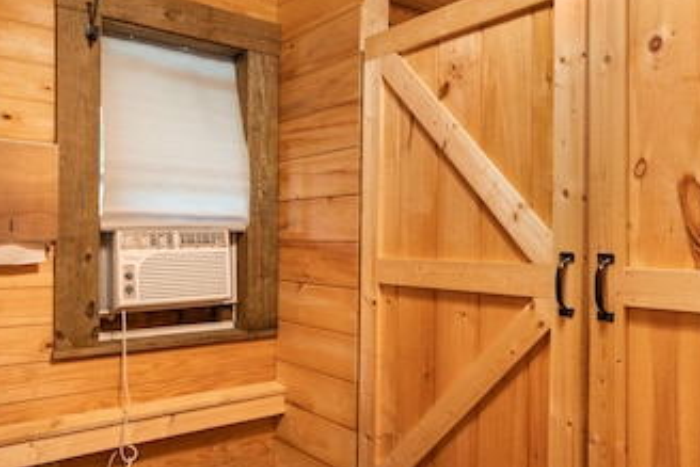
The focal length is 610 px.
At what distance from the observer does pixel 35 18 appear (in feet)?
6.88

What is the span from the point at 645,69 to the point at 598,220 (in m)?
0.38

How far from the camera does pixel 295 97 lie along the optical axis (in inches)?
102

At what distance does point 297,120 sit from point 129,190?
743mm

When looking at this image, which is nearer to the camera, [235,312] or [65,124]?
[65,124]

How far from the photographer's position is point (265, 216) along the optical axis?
263 centimetres

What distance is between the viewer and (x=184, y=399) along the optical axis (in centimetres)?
240

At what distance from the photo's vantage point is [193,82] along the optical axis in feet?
8.34

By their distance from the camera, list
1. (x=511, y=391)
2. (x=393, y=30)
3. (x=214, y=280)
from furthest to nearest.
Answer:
(x=214, y=280) → (x=393, y=30) → (x=511, y=391)

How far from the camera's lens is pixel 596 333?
1556 millimetres

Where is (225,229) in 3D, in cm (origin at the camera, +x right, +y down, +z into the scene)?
(-52, -2, 256)

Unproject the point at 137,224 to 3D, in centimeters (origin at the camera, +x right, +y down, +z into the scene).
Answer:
(-81, -3, 234)

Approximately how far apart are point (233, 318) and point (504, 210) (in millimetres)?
1371

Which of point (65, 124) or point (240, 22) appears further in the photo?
point (240, 22)

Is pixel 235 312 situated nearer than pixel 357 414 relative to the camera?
No

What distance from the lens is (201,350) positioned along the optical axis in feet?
8.12

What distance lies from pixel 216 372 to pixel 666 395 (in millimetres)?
1692

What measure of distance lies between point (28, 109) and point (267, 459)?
66.4 inches

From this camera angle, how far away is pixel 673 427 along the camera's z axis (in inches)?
56.4

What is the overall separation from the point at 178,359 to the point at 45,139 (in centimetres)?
95

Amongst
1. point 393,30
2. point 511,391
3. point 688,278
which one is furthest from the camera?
point 393,30

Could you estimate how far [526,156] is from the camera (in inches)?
68.9

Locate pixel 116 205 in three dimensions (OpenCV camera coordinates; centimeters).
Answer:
(-88, -10, 229)
